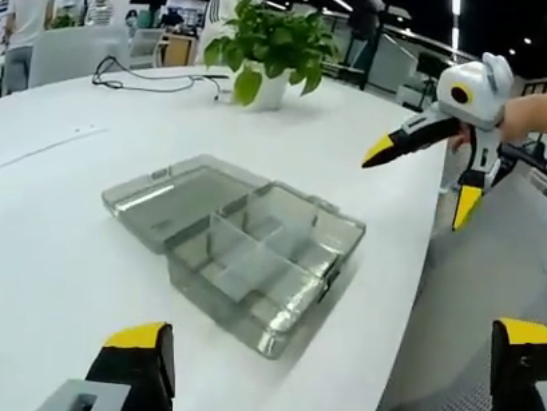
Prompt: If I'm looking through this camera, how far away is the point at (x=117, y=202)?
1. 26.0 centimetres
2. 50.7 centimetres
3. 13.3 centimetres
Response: 1.

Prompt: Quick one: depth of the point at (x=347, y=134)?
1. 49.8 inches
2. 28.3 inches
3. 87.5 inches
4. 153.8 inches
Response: 2.

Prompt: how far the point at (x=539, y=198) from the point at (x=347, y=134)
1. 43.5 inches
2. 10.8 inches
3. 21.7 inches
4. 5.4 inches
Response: 3.

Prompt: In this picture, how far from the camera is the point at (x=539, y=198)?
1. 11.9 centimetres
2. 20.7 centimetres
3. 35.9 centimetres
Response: 2.

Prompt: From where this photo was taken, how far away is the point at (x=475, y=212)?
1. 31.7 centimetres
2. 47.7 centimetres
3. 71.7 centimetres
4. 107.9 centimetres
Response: 1.

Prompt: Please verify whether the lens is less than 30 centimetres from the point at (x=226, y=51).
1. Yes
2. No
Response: 2.

